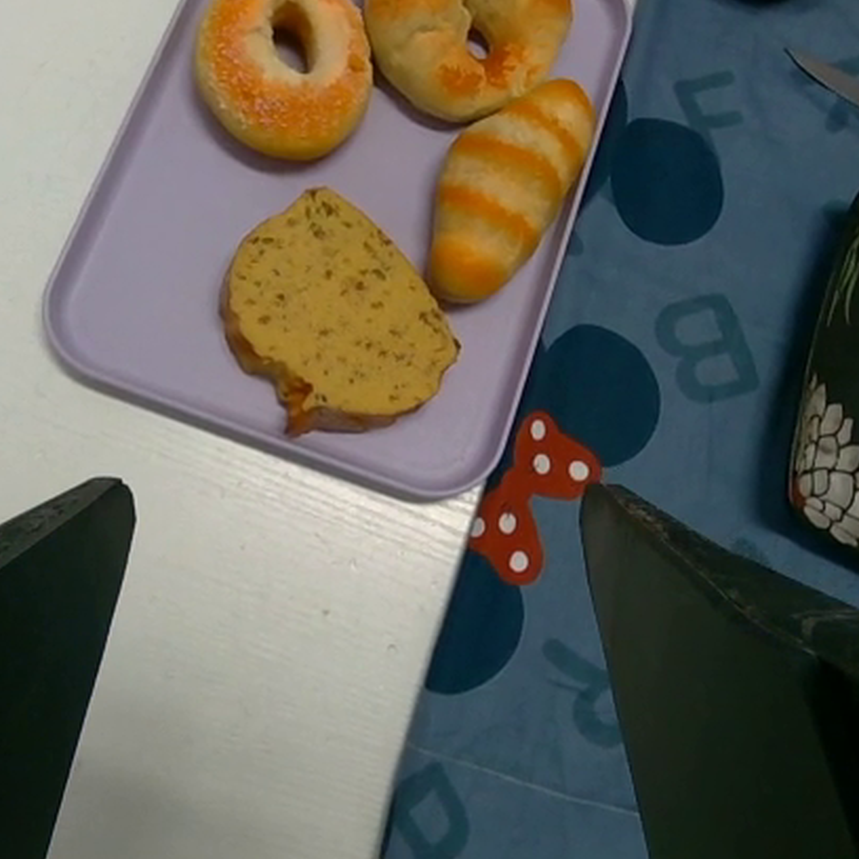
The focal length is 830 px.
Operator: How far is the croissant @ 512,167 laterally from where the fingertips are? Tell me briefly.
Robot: For the croissant @ 512,167: 65 mm right.
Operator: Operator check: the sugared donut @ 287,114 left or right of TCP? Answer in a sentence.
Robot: That's left.
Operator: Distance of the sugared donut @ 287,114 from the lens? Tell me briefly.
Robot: Close to 380 mm.
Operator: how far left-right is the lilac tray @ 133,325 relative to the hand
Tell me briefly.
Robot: From here, 111 mm left.
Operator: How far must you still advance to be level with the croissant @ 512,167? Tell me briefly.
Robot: About 251 mm along the axis.
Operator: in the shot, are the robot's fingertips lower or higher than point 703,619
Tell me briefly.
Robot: The robot's fingertips are higher in the shot.
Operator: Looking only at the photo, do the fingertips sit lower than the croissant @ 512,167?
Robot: Yes.
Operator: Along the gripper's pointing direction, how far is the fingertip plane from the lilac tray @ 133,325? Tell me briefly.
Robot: About 188 mm along the axis.
